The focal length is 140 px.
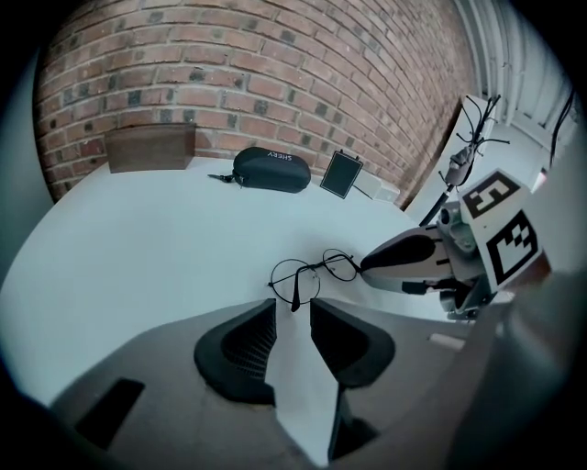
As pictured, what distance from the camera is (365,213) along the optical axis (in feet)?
1.24

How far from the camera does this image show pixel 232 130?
32.7 cm

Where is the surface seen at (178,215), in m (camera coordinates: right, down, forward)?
(-0.158, -0.022, 0.157)

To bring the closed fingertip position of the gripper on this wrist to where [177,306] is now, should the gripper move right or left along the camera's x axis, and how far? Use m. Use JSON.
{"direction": "left", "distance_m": 0.106}

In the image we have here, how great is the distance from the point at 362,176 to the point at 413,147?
0.54 metres

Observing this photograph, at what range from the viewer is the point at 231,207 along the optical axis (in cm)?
20.5

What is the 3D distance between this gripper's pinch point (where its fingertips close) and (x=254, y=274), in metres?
0.06

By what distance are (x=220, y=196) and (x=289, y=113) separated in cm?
34.8

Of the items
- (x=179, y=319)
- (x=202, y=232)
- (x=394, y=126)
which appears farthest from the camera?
(x=394, y=126)

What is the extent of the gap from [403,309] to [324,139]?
0.55 m

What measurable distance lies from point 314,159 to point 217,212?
441 mm

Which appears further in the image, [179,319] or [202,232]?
[202,232]

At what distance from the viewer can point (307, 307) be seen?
12.9 cm

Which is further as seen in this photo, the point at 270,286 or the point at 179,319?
the point at 270,286

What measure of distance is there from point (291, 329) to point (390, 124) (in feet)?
2.77

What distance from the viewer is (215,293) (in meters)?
0.11

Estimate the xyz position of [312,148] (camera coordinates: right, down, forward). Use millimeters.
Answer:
(67, -305, 461)

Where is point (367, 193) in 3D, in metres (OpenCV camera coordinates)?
(0.322, -0.169, 0.558)

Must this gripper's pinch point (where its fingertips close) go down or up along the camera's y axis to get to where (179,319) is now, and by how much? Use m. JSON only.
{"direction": "down", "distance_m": 0.018}

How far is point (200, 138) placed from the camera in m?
0.30

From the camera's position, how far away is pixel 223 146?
347 millimetres

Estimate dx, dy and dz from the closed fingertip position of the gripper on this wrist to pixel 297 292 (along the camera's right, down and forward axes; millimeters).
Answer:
(-4, 8, 22)

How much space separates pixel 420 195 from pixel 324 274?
4.395 feet

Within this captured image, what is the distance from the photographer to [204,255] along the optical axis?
133 millimetres

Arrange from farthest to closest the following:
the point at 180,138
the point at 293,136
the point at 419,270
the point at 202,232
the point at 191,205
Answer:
the point at 293,136
the point at 180,138
the point at 191,205
the point at 202,232
the point at 419,270

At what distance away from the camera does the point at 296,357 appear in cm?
9.1

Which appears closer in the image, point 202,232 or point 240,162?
point 202,232
